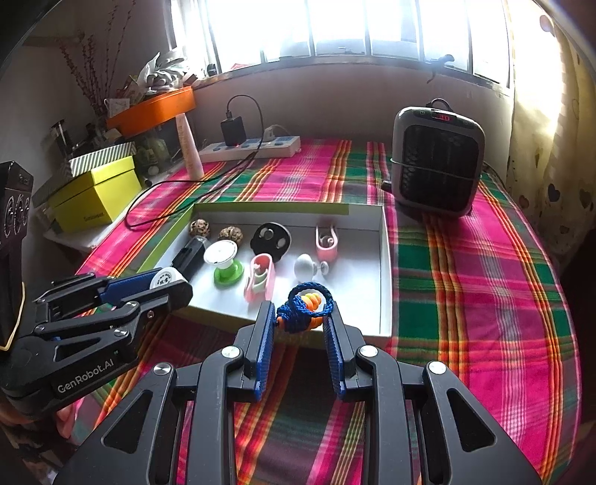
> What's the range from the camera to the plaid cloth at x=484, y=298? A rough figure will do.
6 inches
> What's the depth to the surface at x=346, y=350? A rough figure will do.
3 inches
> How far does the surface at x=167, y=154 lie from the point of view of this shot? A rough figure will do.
21 inches
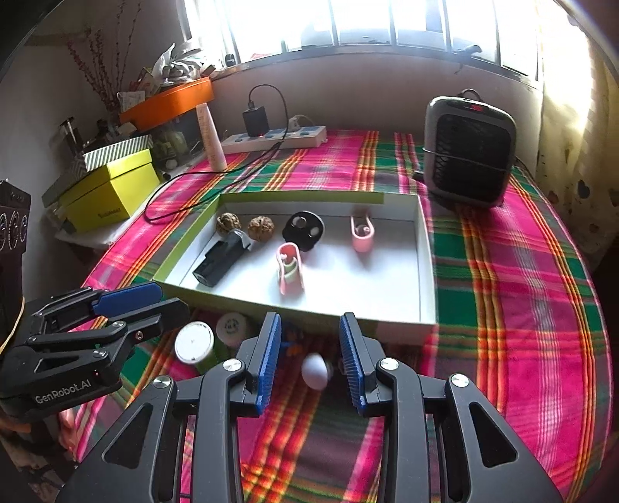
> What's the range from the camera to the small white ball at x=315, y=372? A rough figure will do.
5 inches
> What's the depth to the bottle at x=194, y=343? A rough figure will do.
6 inches
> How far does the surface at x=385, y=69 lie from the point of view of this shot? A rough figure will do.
16 inches
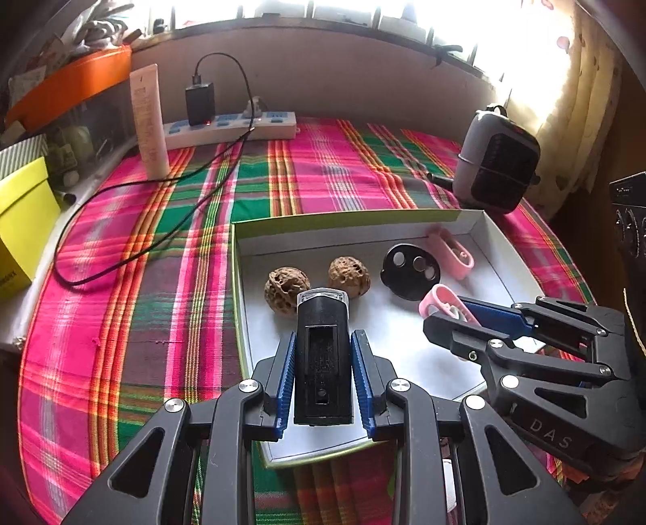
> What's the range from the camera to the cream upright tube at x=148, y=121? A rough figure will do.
7 inches
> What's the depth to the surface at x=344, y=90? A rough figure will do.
17 inches
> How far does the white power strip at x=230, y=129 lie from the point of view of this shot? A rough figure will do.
12 inches
